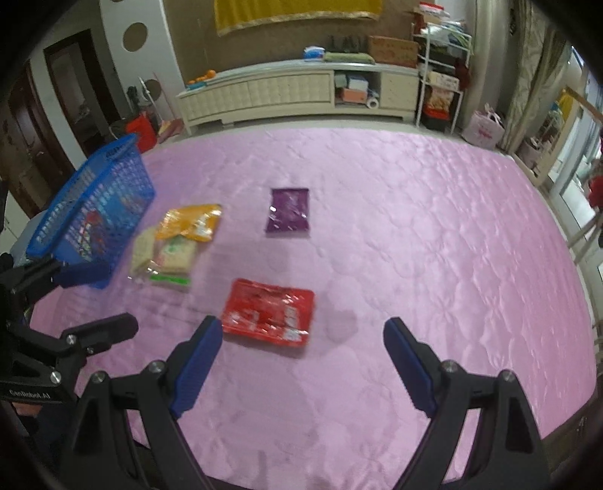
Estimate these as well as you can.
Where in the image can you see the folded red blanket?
Not visible

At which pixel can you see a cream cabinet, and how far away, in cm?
(302, 94), 126.2 centimetres

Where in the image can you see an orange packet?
(192, 222)

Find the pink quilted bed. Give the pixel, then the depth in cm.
(414, 245), 26.0 centimetres

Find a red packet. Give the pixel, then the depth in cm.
(269, 313), 22.2 centimetres

